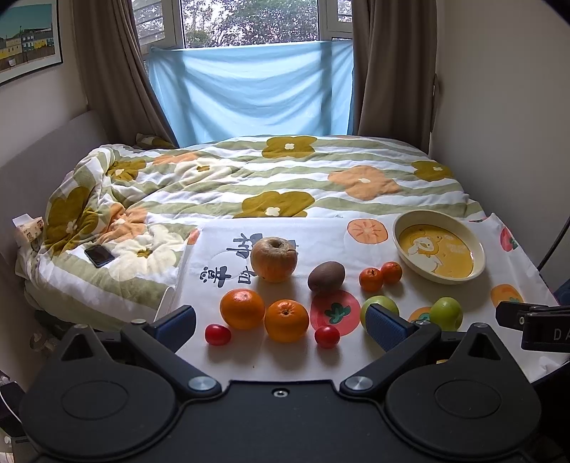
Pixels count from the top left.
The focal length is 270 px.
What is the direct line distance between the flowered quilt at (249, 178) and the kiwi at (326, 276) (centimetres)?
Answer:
82.7
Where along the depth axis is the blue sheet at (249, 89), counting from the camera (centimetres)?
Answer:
148.0
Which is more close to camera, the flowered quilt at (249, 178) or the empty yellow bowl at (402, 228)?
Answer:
empty yellow bowl
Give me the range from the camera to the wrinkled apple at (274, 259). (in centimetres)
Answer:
39.4
